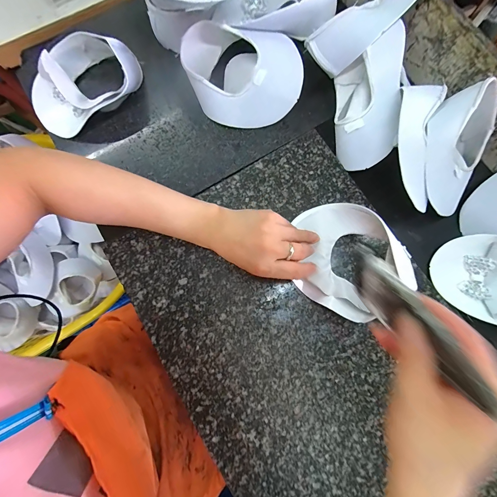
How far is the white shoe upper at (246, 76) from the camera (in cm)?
37.9
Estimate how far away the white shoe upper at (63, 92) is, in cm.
38.1
